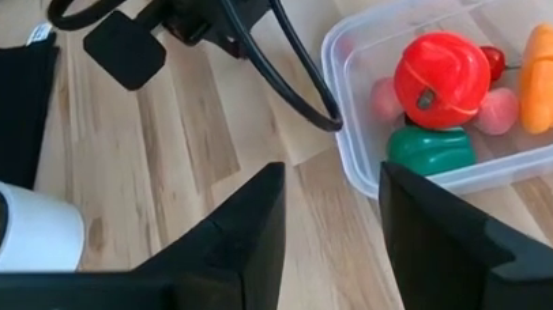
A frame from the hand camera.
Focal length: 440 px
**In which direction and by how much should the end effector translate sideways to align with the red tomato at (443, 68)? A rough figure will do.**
From here, 8 centimeters right.

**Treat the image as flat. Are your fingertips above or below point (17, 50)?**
The fingertips appear below point (17, 50) in the image.

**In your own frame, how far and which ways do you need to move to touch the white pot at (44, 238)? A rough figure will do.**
The fingertips need to go 22 centimeters left, 18 centimeters down and 21 centimeters forward.

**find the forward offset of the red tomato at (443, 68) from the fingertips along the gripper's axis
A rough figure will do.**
16 centimeters.

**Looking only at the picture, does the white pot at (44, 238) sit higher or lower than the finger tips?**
In the picture, the white pot at (44, 238) appears lower than the finger tips.

